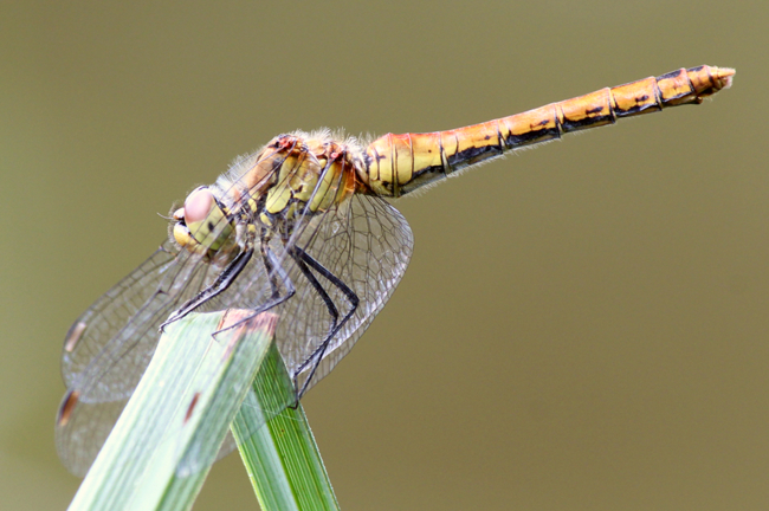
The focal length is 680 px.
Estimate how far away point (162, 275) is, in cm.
4.2
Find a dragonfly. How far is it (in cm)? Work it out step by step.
Location: (307, 245)
Opposite edges: (65, 373), (732, 70)
Size in pixels = √((732 − 65)² + (373 − 70)²) = 733 px
True size ≈ 4.6 cm
Depth = focal length × true size ÷ size in pixels = 680 × 4.6 ÷ 733 = 4.3 cm
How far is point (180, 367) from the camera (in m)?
0.029
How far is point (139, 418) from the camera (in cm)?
2.7
